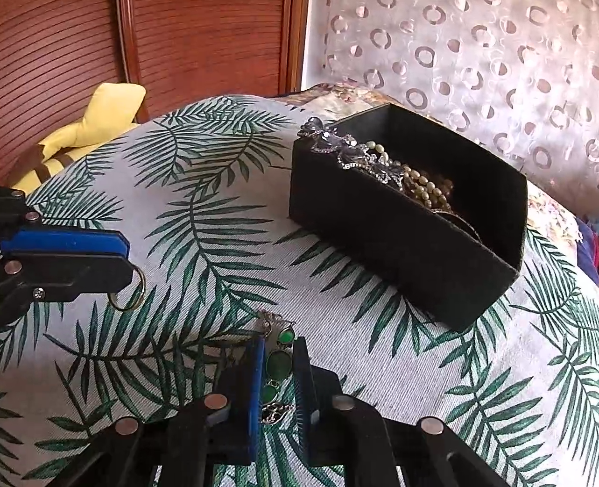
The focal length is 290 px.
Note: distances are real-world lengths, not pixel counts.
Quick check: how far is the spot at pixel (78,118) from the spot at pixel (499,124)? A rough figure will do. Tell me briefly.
Roughly 2.10 m.
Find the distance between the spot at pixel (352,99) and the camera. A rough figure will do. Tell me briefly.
About 1.11 m from the camera.
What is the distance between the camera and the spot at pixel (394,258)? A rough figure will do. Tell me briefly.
About 0.14 m.
